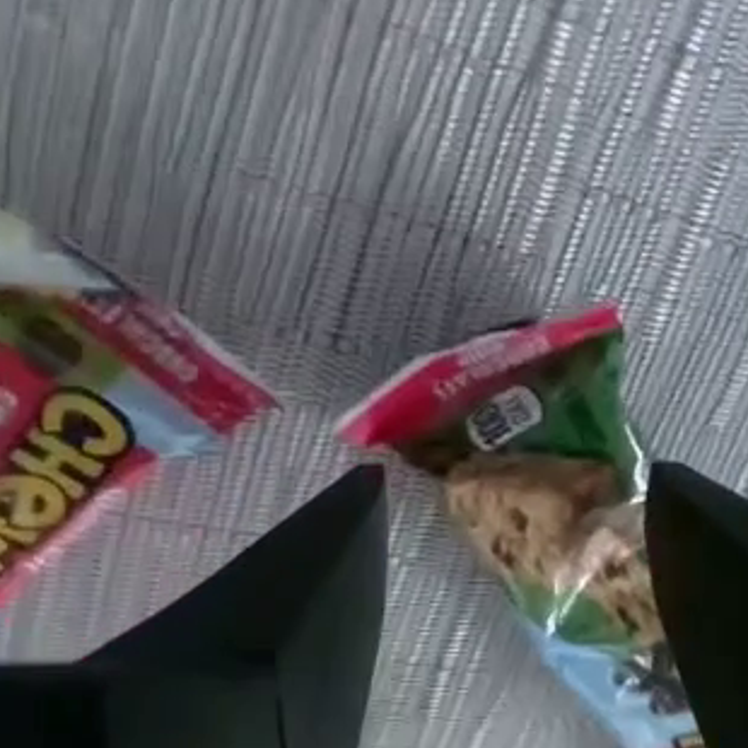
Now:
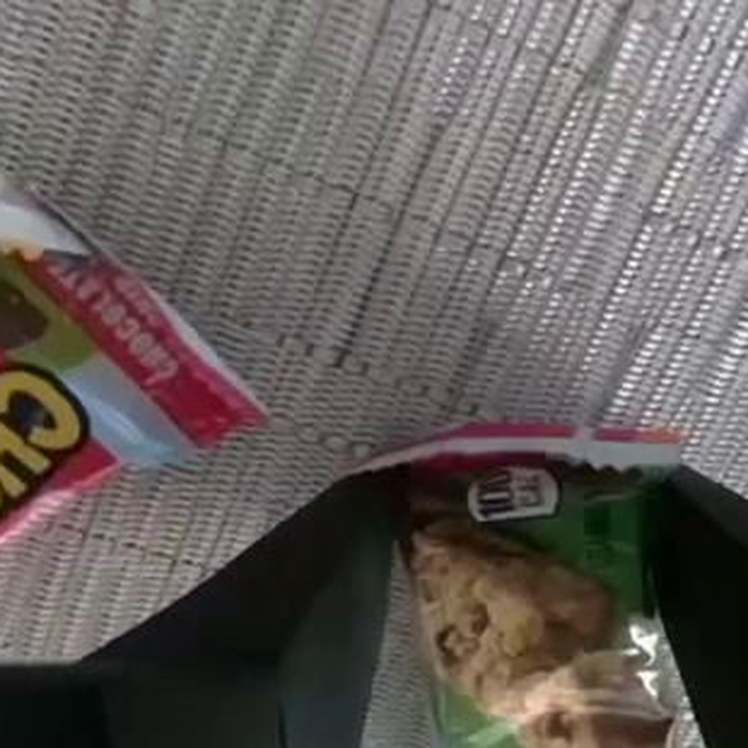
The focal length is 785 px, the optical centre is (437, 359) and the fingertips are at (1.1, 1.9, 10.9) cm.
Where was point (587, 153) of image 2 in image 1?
[531, 141]
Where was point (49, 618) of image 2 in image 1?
[105, 593]
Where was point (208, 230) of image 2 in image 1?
[206, 243]
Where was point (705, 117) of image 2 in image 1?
[631, 99]
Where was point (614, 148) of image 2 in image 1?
[554, 135]
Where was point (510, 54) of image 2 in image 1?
[458, 61]
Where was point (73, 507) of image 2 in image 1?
[123, 499]
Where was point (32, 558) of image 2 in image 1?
[91, 544]
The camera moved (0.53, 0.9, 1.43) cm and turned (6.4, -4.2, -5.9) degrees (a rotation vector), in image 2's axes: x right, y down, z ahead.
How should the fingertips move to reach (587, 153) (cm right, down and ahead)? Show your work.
In image 1: (531, 141)
Lens distortion: small
Without the rotation = (531, 141) rotated by (-6.4, 4.2, 5.9) degrees = (604, 244)
Disparity in y = 244 - 153 = 91 px
Pixels from centre = 244 - 359 = -115 px
Depth = (focal length * move down - pixels from centre * move ahead) / disparity = (785 * 0.9 - (-115) * 1.43) / 91 = (706.5 - (-164.45)) / 91 = 870.95 / 91 = 9.6 cm
Right of the camera = (x - centre x) * depth / focal length = (587 - 437) * 9.6 / 785 = 1.8 cm
Down from the camera = (y - centre y) * depth / focal length = (153 - 359) * 9.6 / 785 = -2.5 cm
From the fingertips = (right, down, depth) - fingertips = (1.8, -2.5, 9.6) - (1.1, 1.9, 10.9) = (0.7, -4.4, -1.3) cm
If I closed now, would that point be between the fingertips? no
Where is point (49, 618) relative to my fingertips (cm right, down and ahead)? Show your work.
In image 1: (105, 593)
Lens distortion: small
Without the rotation = (105, 593) rotated by (-6.4, 4.2, 5.9) degrees = (133, 650)
Disparity in x = 133 - 49 = 84 px
Pixels from centre = 133 - 437 = -304 px
Depth = (focal length * move right - pixels from centre * move ahead) / disparity = (785 * 0.53 - (-304) * 1.43) / 84 = (416.05 - (-434.72)) / 84 = 850.77 / 84 = 10.1 cm
Right of the camera = (x - centre x) * depth / focal length = (49 - 437) * 10.1 / 785 = -5.0 cm
Down from the camera = (y - centre y) * depth / focal length = (618 - 359) * 10.1 / 785 = 3.3 cm
From the fingertips = (right, down, depth) - fingertips = (-5.0, 3.3, 10.1) - (1.1, 1.9, 10.9) = (-6.1, 1.4, -0.8) cm
If I closed now, would that point be between the fingertips? no
